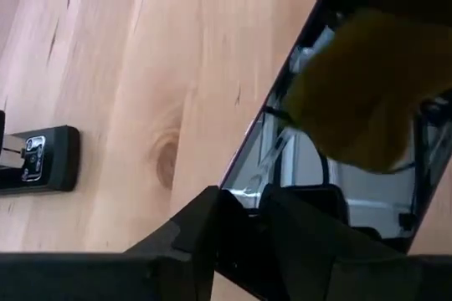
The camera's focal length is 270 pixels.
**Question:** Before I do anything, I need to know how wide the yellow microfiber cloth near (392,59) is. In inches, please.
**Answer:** 1.7 in

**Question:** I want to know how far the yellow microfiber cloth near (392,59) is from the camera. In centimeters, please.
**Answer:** 10.5 cm

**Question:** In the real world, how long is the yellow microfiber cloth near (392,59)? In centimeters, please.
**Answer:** 6.5 cm

